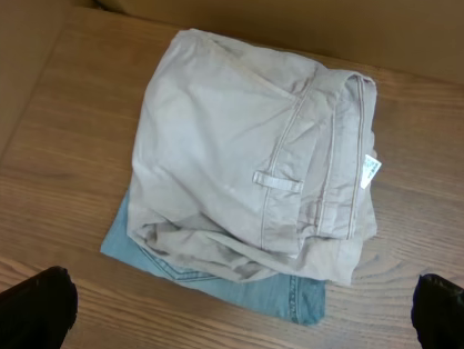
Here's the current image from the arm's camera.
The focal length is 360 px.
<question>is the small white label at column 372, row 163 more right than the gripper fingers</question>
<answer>yes</answer>
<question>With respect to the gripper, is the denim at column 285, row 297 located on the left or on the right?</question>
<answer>right</answer>
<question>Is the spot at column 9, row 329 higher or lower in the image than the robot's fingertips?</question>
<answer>lower</answer>
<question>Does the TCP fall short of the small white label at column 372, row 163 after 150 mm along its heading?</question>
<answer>yes</answer>
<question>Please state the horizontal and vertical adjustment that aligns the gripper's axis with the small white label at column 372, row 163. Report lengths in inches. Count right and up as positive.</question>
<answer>5.8, -4.5</answer>
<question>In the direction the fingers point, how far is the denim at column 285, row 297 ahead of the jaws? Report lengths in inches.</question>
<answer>8.4</answer>
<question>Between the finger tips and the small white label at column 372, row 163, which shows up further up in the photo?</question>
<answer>the small white label at column 372, row 163</answer>
